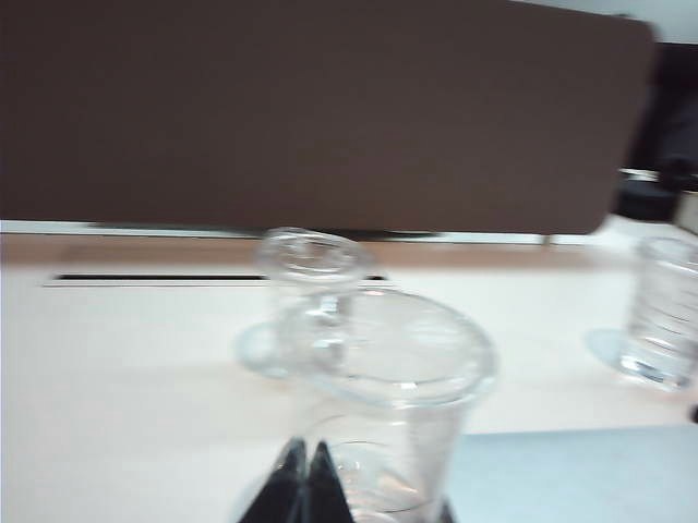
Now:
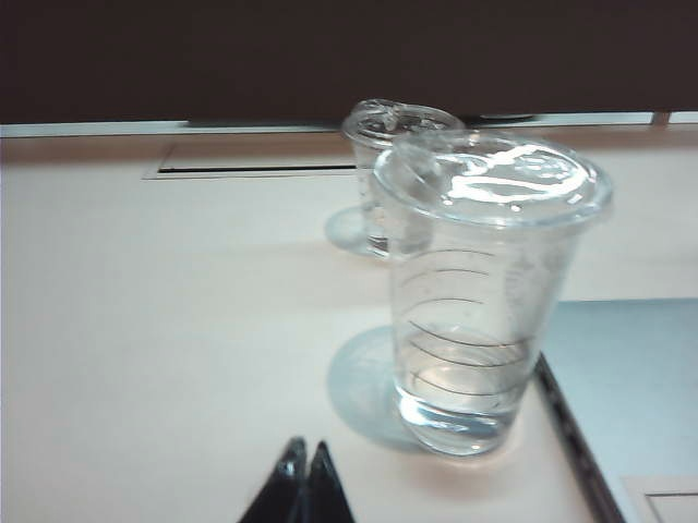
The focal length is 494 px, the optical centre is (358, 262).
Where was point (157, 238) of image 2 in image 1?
[46, 357]
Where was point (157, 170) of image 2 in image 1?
[57, 276]
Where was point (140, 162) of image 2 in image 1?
[38, 266]
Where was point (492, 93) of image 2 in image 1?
[399, 211]
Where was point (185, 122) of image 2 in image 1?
[90, 223]
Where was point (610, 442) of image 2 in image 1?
out of view
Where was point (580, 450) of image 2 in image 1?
out of view
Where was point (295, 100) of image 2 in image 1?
[211, 208]
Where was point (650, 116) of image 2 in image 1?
[537, 237]
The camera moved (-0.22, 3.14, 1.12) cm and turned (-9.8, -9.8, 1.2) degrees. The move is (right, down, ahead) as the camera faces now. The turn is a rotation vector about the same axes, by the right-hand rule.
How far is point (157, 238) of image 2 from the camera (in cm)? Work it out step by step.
Match in image 1: (46, 357)
Lens distortion: small
Without the rotation = (46, 357) rotated by (9.8, 9.8, -1.2) degrees = (159, 272)
Shift in y = 272 - 238 = 34 px
Pixels from centre = 272 - 262 = 10 px
Depth = (focal length × move down - pixels from centre × move ahead) / shift = (494 × 3.14 - 10 × 1.12) / 34 = (1551.16 - 11.2) / 34 = 1539.96 / 34 = 45.3 cm
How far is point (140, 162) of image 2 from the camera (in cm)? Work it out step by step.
Match in image 1: (38, 266)
Lens distortion: small
Without the rotation = (38, 266) rotated by (9.8, 9.8, -1.2) degrees = (143, 189)
Shift in y = 189 - 162 = 27 px
Pixels from centre = 189 - 262 = -73 px
Depth = (focal length × move down - pixels from centre × move ahead) / shift = (494 × 3.14 - (-73) × 1.12) / 27 = (1551.16 - (-81.76)) / 27 = 1632.92 / 27 = 60.5 cm
